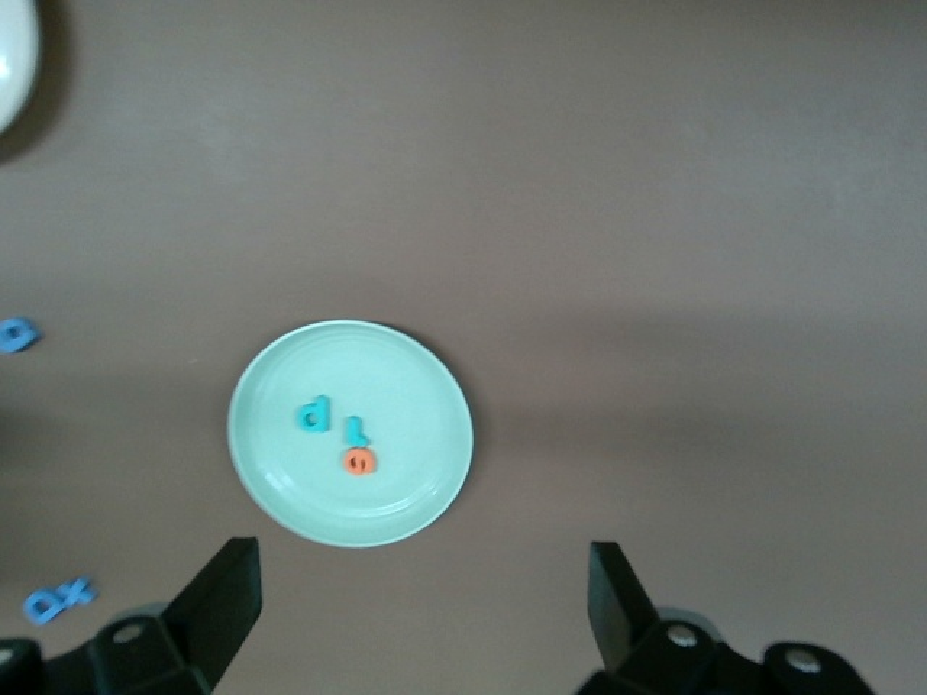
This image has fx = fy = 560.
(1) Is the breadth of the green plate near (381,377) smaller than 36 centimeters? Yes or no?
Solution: yes
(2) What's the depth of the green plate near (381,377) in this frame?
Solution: 46.8 centimeters
